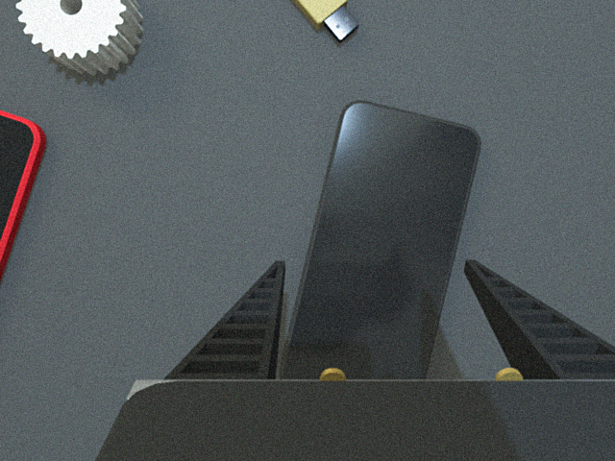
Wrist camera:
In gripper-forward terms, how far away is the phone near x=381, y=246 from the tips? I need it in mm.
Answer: about 56 mm
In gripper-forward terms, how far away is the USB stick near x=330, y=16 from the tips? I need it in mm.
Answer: about 102 mm
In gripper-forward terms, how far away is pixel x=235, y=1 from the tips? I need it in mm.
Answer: about 111 mm
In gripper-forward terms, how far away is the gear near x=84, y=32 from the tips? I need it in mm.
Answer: about 80 mm
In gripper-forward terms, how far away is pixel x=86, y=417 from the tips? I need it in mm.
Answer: about 26 mm
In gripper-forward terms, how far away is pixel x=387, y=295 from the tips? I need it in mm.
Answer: about 46 mm
